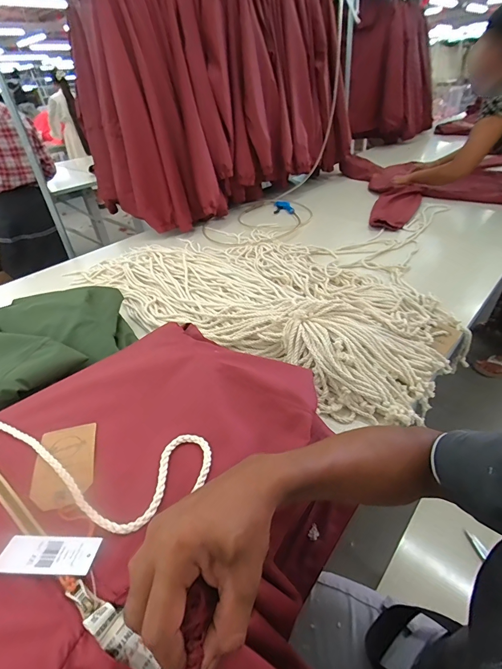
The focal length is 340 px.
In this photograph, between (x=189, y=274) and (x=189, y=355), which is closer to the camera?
(x=189, y=355)

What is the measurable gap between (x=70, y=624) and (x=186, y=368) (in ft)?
0.911

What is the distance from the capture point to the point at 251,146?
1.361 m

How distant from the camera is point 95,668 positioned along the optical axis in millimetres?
234

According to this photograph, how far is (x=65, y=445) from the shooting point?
1.268 ft

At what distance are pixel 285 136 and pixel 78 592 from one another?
5.380 feet

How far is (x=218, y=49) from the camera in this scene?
119.9 cm

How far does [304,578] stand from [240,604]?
209 millimetres

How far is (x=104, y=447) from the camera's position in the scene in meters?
0.388

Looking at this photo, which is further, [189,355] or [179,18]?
[179,18]

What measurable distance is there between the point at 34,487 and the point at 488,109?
2.024 meters

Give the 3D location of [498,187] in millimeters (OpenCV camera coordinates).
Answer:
(1178, -703, 1629)

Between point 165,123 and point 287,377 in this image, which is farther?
point 165,123

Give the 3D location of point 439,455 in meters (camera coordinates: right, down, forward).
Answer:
(0.184, 0.118, 0.335)

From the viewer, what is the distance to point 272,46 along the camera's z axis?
1.329m

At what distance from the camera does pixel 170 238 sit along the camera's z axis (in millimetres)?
1313

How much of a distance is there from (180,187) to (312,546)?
1200 mm

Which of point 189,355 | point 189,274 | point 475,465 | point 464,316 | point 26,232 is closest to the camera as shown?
point 475,465

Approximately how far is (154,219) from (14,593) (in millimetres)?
1192

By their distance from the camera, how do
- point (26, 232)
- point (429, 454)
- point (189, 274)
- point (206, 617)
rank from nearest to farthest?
point (206, 617) < point (429, 454) < point (189, 274) < point (26, 232)

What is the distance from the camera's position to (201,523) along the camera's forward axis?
225 mm

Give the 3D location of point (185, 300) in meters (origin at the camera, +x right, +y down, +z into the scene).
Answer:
(-0.168, -0.086, 0.873)

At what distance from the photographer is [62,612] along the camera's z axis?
26.3cm
